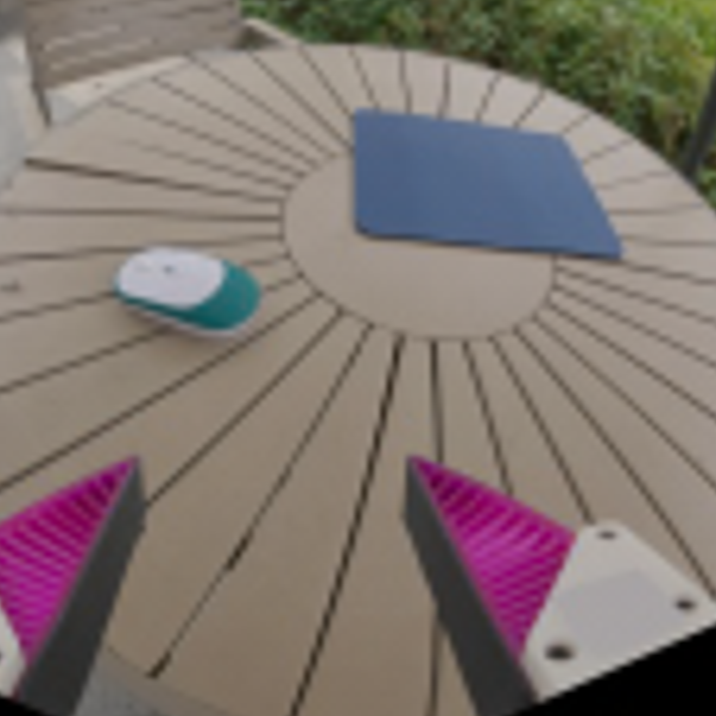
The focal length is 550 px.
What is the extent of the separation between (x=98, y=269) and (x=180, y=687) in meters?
0.299

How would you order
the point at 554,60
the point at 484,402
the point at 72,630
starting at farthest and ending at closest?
the point at 554,60 > the point at 484,402 > the point at 72,630

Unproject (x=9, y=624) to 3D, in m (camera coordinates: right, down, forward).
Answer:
(-0.056, 0.050, 0.073)

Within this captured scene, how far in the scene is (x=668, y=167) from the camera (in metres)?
0.596

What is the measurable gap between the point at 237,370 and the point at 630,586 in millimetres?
291

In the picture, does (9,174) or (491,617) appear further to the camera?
(9,174)

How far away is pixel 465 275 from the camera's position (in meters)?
0.430

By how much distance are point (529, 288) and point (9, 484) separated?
396mm

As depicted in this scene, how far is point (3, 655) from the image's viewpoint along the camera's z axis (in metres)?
0.064

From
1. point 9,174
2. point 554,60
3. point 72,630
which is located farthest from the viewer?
point 554,60

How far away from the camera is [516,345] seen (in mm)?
393

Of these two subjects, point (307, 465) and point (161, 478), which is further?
point (307, 465)

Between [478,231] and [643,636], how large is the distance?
0.418 meters

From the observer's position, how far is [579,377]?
0.381 meters

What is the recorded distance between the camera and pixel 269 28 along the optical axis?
0.988 m

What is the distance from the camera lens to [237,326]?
0.352 metres

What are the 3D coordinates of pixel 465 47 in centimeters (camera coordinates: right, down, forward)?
(41.0, -105.2, 169.1)

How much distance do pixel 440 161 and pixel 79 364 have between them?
380 millimetres

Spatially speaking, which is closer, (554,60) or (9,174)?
(9,174)

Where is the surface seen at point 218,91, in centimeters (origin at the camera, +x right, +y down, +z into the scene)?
(-15.4, -29.9, 56.1)

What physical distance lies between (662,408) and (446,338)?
0.178 meters

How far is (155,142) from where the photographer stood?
0.487 m

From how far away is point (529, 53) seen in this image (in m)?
1.584
